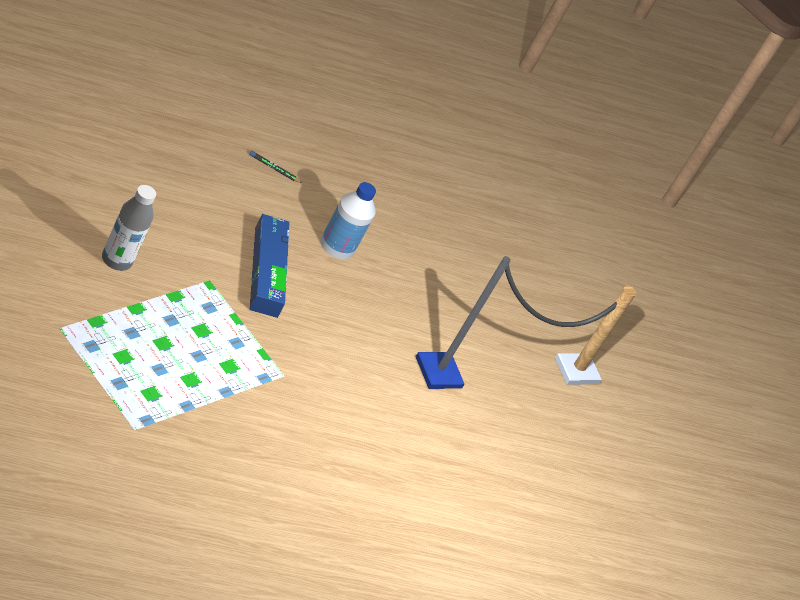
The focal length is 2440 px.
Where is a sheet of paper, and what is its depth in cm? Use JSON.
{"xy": [171, 354], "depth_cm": 375.3}
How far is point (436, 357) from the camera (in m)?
3.951
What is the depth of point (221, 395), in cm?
373.5
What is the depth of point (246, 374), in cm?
378.5
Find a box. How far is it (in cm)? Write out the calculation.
Location: (269, 266)
Opposite edges: (253, 264), (286, 267)
Size in the image = √((286 - 253)² + (267 - 264)²) = 33 px
True size ≈ 5.4 cm
Depth = focal length · true size / size in the image = 2440 · 5.4 / 33 = 399.3 cm
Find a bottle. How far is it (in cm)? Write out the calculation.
Location: (130, 230)
Opposite edges: (116, 220), (145, 233)
Size in the image = √((145 - 116)² + (233 - 220)²) = 32 px
True size ≈ 4.9 cm
Depth = focal length · true size / size in the image = 2440 · 4.9 / 32 = 373.6 cm
